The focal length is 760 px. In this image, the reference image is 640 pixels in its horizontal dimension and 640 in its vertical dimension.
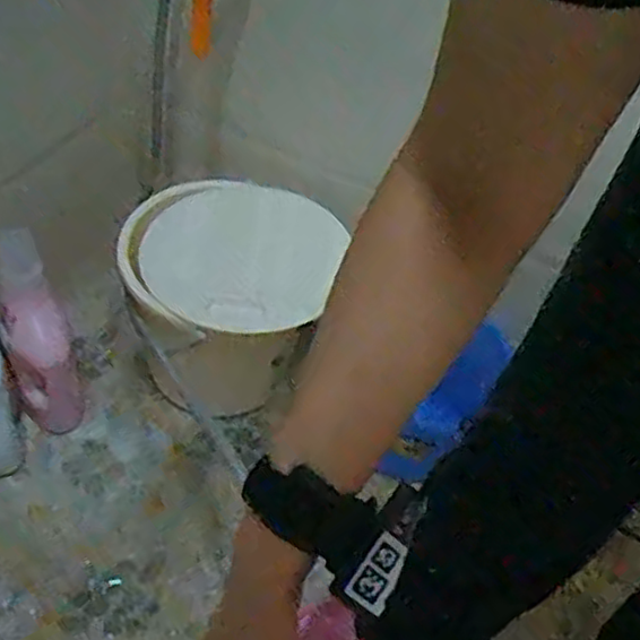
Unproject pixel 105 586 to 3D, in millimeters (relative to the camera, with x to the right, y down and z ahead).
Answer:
(-281, 349, 983)

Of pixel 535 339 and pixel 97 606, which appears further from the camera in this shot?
pixel 97 606

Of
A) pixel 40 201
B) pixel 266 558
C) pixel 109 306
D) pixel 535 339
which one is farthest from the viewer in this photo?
pixel 109 306

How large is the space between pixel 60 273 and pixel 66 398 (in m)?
0.191

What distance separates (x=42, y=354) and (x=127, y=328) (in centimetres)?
15.3

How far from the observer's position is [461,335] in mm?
401

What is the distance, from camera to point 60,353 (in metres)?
1.097

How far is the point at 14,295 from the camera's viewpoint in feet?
3.213

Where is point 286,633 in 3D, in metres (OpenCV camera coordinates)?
(-0.044, 0.416, 0.998)

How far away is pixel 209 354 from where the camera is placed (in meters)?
1.056

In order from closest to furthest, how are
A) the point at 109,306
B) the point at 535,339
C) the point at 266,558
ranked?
the point at 535,339 < the point at 266,558 < the point at 109,306

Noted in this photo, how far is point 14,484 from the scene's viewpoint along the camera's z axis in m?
1.055

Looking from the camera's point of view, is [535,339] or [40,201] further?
[40,201]

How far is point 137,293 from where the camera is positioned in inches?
41.27

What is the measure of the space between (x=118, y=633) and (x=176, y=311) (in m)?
0.420

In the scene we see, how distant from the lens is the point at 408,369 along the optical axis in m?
0.400

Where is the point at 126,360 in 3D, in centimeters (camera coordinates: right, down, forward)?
(-30.3, 6.3, 118.3)

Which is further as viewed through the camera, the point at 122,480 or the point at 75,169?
the point at 122,480

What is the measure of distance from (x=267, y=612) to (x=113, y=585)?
8.15 inches

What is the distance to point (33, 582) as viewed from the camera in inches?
40.21

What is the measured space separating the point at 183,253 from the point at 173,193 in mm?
122

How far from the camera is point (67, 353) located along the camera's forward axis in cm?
110.6
